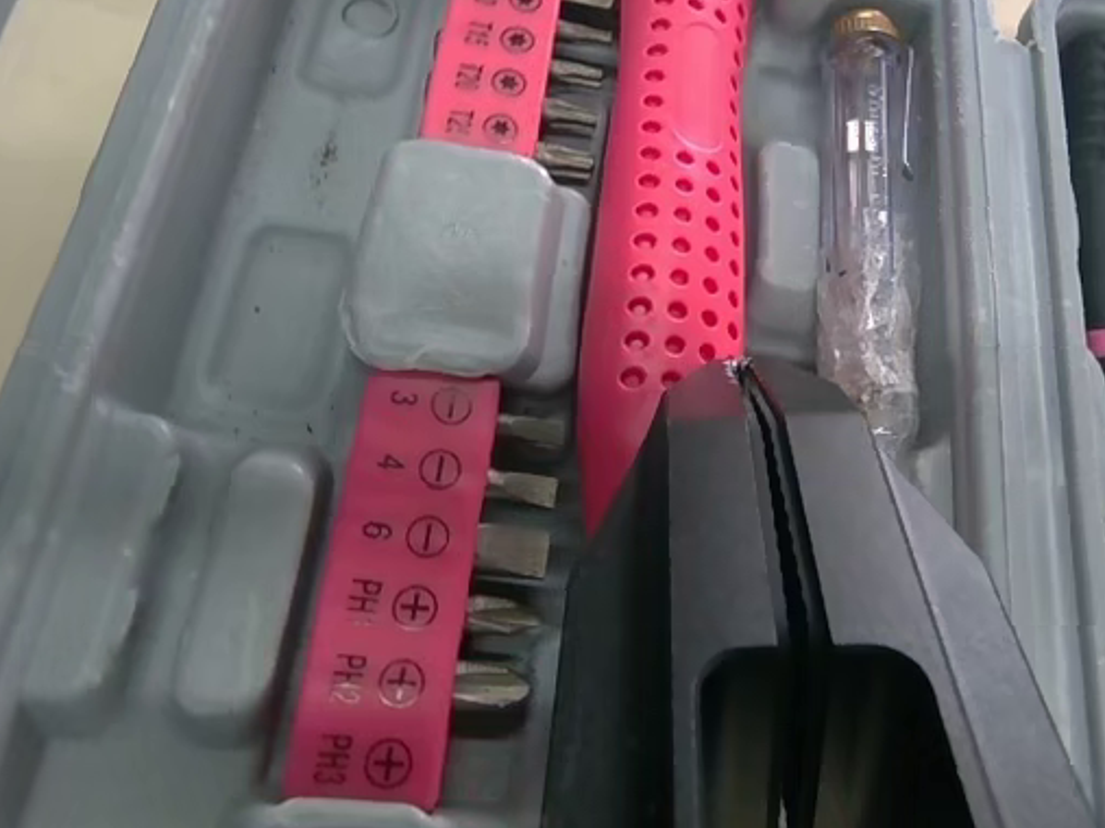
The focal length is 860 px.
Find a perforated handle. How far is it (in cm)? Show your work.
Position in the image: (663, 181)
Endpoints: (595, 221), (743, 229)
Size in pixels = sqrt((743 - 595)**2 + (229 - 221)**2) = 148 px
Real size ~ 2.1 cm
Depth = focal length * real size / size in pixels = 860 * 2.1 / 148 = 12.2 cm
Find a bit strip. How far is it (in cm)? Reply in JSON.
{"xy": [447, 506], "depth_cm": 10.0}
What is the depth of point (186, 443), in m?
0.101
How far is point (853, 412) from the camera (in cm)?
8.0
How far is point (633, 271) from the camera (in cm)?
11.5
